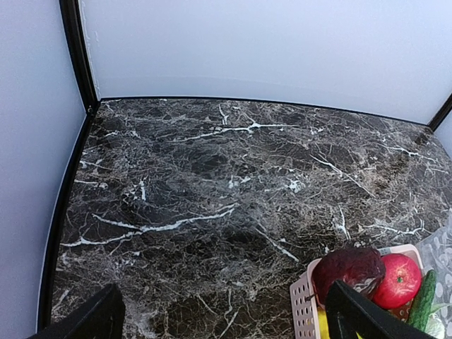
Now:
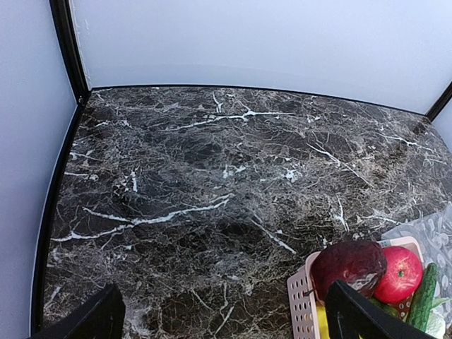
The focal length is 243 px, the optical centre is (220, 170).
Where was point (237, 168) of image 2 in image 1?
[242, 179]
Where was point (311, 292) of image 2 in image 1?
[313, 297]
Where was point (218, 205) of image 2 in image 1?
[224, 214]
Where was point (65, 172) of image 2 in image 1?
[75, 180]
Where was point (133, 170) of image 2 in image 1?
[142, 179]
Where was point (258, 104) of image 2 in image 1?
[262, 116]
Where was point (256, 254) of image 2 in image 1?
[260, 261]
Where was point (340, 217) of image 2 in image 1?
[342, 227]
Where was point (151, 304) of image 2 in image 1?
[158, 308]
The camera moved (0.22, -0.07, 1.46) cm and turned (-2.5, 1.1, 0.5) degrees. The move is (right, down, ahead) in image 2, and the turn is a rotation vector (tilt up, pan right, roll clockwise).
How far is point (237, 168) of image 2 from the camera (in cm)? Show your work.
In image 1: (242, 179)
Lens distortion: small
Without the rotation = (242, 179) rotated by (2.5, -1.1, -0.5) degrees = (237, 168)
Parallax in x = 237 - 237 = 0 px, too small to triangulate
Depth ≈ 40.9 cm
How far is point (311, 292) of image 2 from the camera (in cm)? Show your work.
In image 1: (313, 297)
Lens distortion: too large to triangulate
Depth ≈ 22.2 cm
